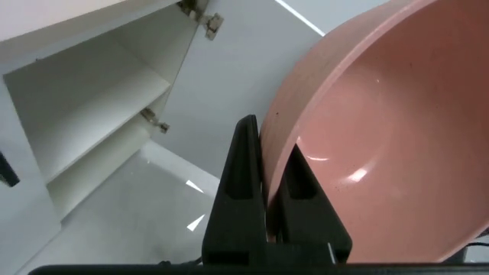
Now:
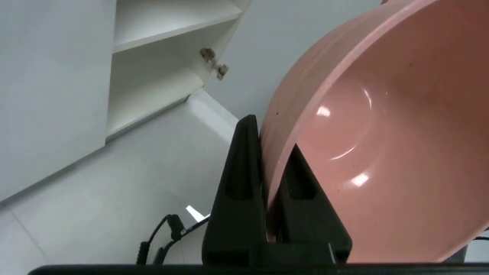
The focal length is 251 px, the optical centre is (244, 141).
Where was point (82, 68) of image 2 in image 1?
[22, 220]
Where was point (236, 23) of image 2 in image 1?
[168, 90]
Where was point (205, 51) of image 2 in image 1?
[145, 112]
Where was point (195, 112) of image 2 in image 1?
[149, 157]
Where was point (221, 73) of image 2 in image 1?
[164, 128]
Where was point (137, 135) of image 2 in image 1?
[94, 198]
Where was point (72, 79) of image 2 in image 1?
[15, 230]
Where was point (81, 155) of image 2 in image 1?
[41, 249]
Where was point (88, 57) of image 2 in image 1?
[26, 212]
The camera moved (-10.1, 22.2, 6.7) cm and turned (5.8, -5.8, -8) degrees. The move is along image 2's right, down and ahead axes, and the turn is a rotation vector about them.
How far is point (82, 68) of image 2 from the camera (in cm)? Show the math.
Match in image 1: (22, 220)
Lens distortion: small
With the camera's turn undone = (22, 220) rotated by (-5.8, 5.8, 8) degrees = (48, 212)
Parallax in y = 212 − 68 = 144 px
Pixels from centre = 212 − 141 = 71 px
Depth = (focal length × move down − pixels from centre × move ahead) ÷ parallax = (251 × 22.2 − 71 × 6.7) ÷ 144 = (5572.2 − 475.7) ÷ 144 = 5096.5 ÷ 144 = 35.4 cm
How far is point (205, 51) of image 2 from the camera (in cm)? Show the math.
Match in image 1: (145, 112)
Lens distortion: small
With the camera's turn undone = (145, 112) rotated by (-5.8, 5.8, 8) degrees = (177, 127)
Parallax in y = 127 − 51 = 76 px
Pixels from centre = 127 − 141 = -14 px
Depth = (focal length × move down − pixels from centre × move ahead) ÷ parallax = (251 × 22.2 − (-14) × 6.7) ÷ 76 = (5572.2 − (-93.8)) ÷ 76 = 5666 ÷ 76 = 74.6 cm
